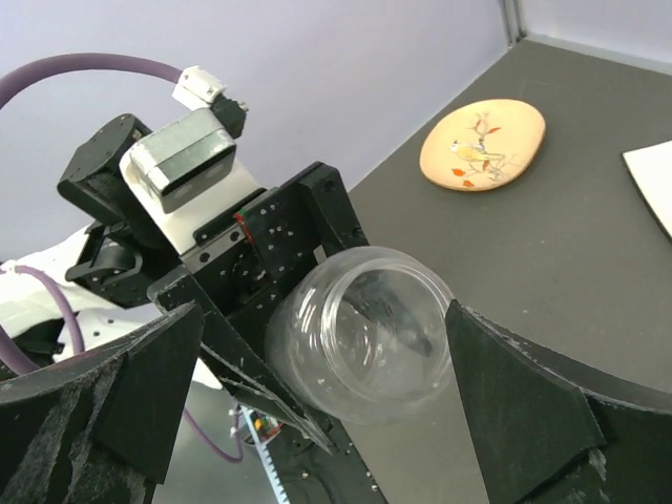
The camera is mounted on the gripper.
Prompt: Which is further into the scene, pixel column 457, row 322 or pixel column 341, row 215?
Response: pixel column 341, row 215

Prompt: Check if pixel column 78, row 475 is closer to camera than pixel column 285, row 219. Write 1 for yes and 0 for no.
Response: 1

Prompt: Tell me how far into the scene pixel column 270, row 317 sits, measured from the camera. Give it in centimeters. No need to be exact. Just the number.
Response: 24

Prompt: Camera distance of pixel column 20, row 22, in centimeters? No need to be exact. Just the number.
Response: 49

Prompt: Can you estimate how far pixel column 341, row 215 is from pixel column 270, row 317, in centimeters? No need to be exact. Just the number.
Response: 7

